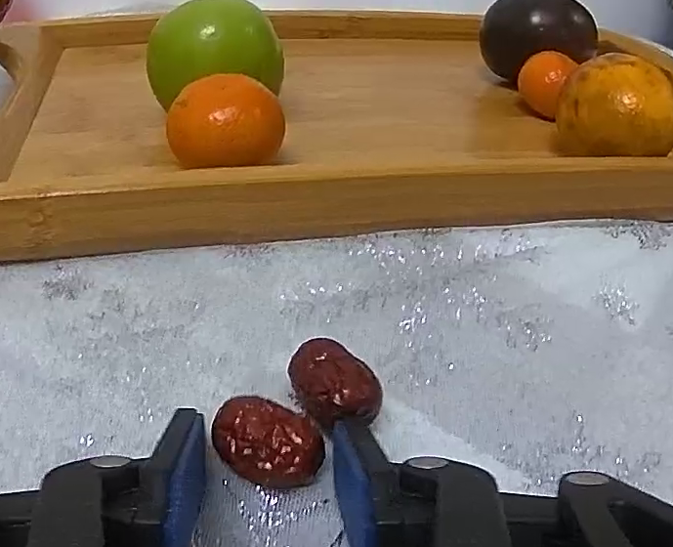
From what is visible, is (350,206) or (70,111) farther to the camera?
(70,111)

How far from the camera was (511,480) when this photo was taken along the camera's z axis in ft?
0.57

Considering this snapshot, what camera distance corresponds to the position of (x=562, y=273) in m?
0.24

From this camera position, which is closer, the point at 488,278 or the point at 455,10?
the point at 488,278

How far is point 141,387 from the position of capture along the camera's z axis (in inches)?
7.35

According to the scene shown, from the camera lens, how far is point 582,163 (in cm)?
25.7

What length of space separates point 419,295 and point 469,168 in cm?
5.0

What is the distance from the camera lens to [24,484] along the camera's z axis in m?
0.16

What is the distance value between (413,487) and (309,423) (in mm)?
60

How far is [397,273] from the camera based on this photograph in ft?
0.76

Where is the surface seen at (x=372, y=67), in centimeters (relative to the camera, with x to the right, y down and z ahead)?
(2.1, -11.6, 40.2)

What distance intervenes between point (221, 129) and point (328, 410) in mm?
112

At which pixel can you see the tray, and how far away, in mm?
(327, 215), 240 mm

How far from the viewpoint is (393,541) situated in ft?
0.33

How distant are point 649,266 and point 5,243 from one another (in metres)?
0.22

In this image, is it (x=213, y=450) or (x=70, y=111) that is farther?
(x=70, y=111)

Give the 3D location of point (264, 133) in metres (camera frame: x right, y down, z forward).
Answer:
(-0.024, -0.048, 0.245)

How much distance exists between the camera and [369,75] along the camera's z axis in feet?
1.27
